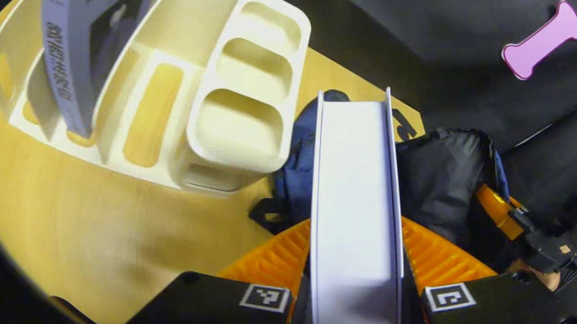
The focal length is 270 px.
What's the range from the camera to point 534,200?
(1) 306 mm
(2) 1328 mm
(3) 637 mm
(3)
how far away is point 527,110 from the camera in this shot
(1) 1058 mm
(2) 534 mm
(2)
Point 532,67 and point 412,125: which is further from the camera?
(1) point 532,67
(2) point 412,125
(2)
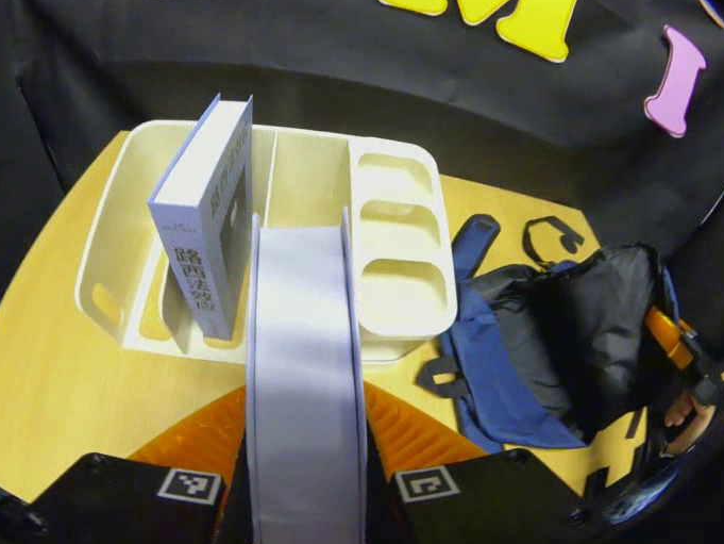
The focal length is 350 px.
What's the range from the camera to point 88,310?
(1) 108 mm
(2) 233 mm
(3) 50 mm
(2)
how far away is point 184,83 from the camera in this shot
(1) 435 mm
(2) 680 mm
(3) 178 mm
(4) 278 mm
(1)
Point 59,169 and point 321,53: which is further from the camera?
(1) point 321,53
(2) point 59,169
(2)
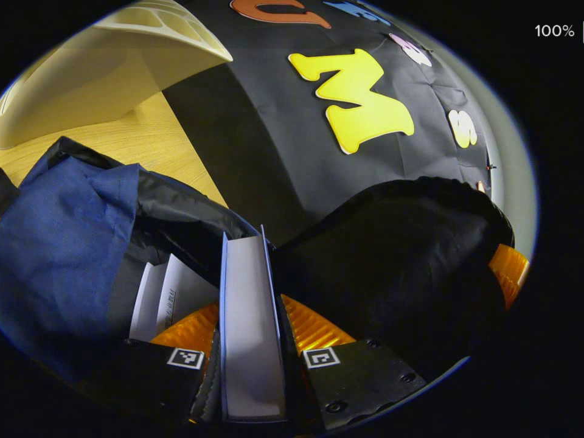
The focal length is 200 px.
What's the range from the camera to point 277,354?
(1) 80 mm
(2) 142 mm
(1)
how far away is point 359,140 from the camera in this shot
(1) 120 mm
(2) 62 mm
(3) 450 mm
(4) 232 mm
(3)
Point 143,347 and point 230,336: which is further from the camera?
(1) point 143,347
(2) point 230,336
(2)
